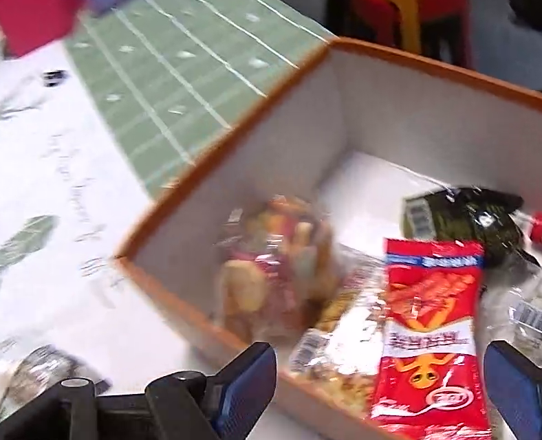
depth to the spot at pixel (217, 51): 587 millimeters
the spot at pixel (99, 212) distance from viewpoint: 467 millimeters
the spot at pixel (2, 87) minus the spot at pixel (64, 133) depth: 133 millimeters
3D distance between the spot at pixel (448, 139) and the spot at pixel (379, 80): 66 millimeters
